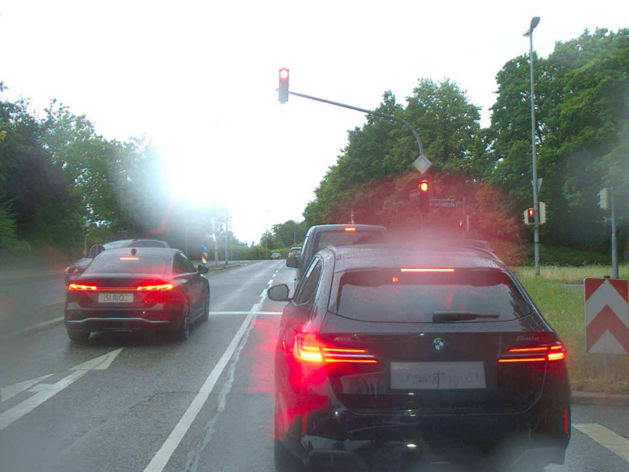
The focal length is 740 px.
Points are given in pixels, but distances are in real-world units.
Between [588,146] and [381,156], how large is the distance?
23553 millimetres

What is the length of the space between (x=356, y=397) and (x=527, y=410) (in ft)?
3.21

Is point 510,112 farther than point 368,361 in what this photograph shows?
Yes

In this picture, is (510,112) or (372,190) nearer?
(510,112)

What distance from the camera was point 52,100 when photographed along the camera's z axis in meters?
74.9

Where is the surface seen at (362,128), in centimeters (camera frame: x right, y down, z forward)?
(458, -966, 6932)

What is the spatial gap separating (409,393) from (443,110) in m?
57.2

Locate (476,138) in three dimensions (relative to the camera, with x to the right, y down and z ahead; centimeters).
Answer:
(1177, -678, 5338)

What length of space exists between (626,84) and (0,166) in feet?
112

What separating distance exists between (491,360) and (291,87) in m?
15.9

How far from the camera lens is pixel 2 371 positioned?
8975 millimetres

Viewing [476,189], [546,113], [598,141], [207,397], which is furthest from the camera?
[476,189]

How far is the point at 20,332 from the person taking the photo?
1168cm

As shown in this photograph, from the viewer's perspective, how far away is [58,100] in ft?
246

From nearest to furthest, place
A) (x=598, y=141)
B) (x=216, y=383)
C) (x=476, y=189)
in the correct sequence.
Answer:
1. (x=216, y=383)
2. (x=598, y=141)
3. (x=476, y=189)

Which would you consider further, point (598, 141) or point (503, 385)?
point (598, 141)

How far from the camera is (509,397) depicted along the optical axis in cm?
416

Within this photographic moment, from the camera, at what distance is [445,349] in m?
4.14

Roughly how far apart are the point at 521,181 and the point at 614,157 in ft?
95.6

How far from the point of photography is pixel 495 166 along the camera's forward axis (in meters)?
49.0

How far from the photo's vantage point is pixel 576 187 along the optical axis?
1959 inches

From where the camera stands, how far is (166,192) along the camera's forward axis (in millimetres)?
79001

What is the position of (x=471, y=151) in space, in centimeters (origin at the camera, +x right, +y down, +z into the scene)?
(1330, -683, 6200)
